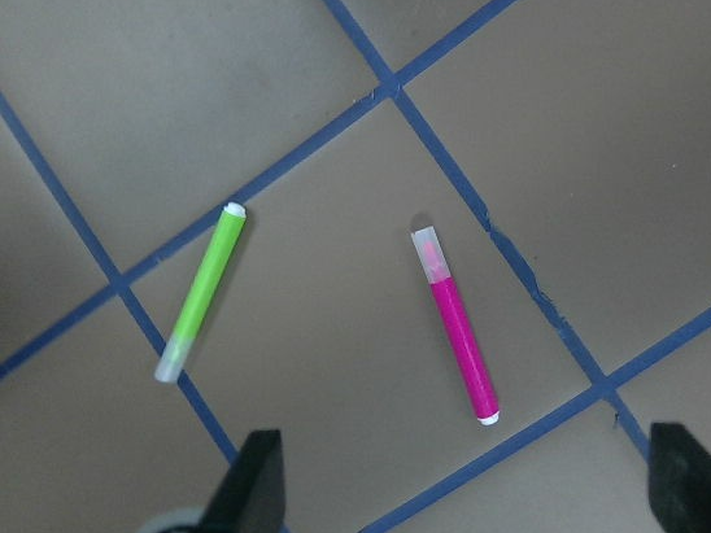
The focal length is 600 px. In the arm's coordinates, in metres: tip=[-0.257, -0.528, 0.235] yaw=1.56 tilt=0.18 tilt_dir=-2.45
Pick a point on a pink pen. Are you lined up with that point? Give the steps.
Pink pen: pixel (448, 298)
Spot straight below the gripper: (481, 322)
Offset right in the picture ≈ -0.020 m
Offset up in the picture ≈ 0.017 m
Picture right, in the arm's axes = (cos(yaw), sin(yaw)) = (cos(1.56), sin(1.56)) = (0.011, 1.000)
Picture up, in the arm's axes = (-sin(yaw), cos(yaw)) = (-1.000, 0.011)
Move = offset right × picture right + offset up × picture up = -0.020 × (0.011, 1.000) + 0.017 × (-1.000, 0.011) = (-0.017, -0.020) m
Target = tip + move = (-0.257, -0.528) + (-0.017, -0.020) = (-0.274, -0.548) m
Length of the move = √((-0.017)² + (-0.020)²) = 0.026 m
Lined up (within 0.02 m)? 0.026 ≥ 0.02, so no
